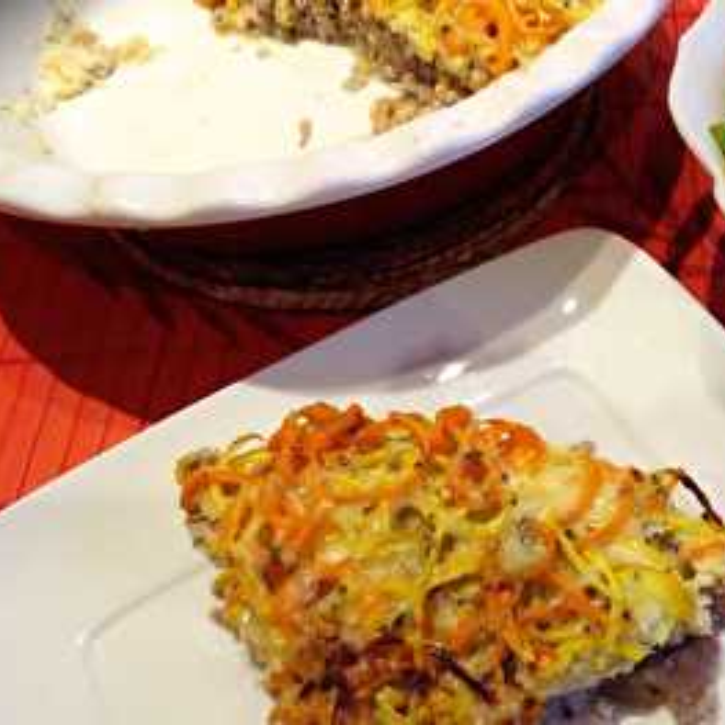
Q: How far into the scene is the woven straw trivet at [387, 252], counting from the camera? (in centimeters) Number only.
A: 55
